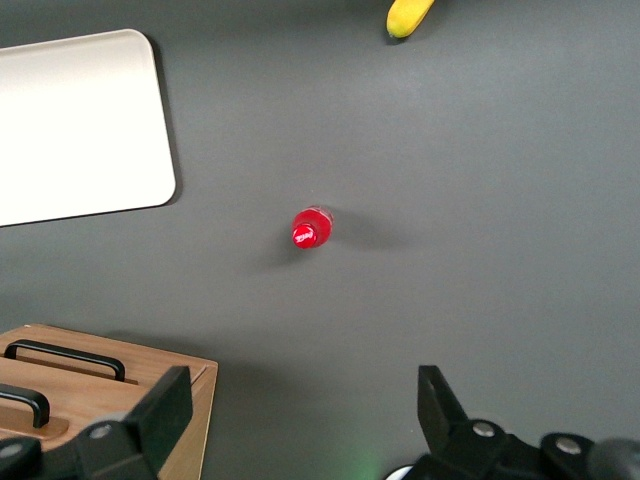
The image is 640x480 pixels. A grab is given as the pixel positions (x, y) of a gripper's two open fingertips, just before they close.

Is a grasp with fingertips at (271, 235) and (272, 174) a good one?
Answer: No

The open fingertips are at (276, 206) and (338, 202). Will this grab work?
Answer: No

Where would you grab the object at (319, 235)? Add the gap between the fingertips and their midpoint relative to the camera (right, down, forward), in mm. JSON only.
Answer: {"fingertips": [[309, 202], [313, 263]], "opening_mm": 78, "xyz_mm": [-16, -9, 484]}

